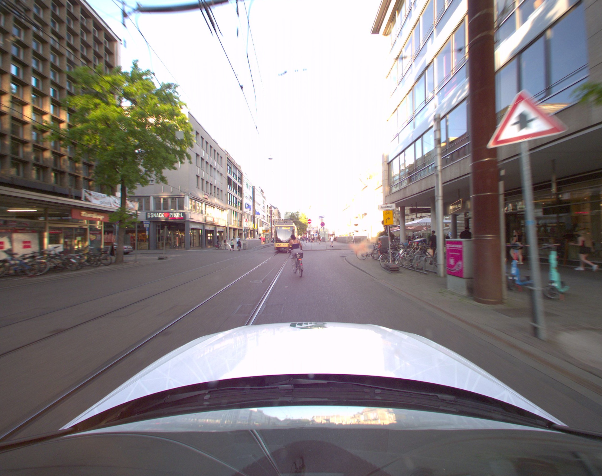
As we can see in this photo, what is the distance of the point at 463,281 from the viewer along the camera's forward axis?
5.76 metres

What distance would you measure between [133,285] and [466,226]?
4205 centimetres

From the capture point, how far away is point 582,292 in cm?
541

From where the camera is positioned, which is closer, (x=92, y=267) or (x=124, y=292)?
(x=124, y=292)

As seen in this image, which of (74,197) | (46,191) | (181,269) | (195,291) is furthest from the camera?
(74,197)

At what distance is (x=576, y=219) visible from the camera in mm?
13968

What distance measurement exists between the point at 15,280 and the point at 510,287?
1602cm

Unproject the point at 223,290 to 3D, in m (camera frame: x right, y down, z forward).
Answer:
(-2.48, 1.62, 6.85)

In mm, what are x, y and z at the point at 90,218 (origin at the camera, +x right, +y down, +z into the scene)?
(-14336, -1214, 15054)

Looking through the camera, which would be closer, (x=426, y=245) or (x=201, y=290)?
(x=201, y=290)

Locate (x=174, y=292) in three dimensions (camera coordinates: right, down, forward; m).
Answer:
(-3.84, 1.62, 6.61)

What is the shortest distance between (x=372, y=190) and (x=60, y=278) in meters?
73.7

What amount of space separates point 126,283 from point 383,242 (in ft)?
47.7

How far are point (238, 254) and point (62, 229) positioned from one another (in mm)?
12435

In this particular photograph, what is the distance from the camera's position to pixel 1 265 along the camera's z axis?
8.79 m

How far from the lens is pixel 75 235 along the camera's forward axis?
16264 mm

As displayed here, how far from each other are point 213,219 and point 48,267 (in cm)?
2944

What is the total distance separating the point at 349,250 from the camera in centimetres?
2534

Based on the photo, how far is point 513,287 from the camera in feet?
20.5

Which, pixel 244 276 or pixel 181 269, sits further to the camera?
pixel 181 269

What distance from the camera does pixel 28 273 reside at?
9.33 m

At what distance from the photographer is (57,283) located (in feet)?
25.6

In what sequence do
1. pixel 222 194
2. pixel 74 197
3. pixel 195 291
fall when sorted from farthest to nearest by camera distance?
1. pixel 222 194
2. pixel 74 197
3. pixel 195 291
